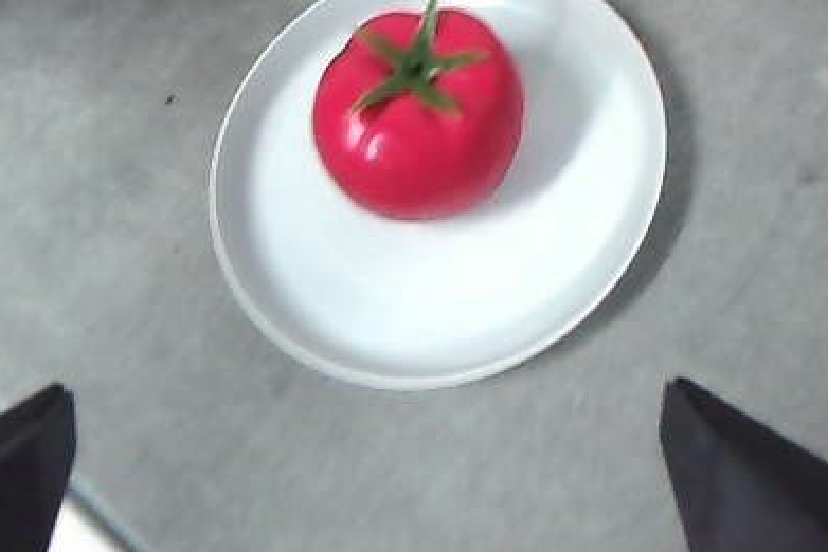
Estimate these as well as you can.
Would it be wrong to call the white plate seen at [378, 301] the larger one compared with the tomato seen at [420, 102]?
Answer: no
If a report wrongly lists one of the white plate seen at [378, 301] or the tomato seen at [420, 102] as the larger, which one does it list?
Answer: the tomato
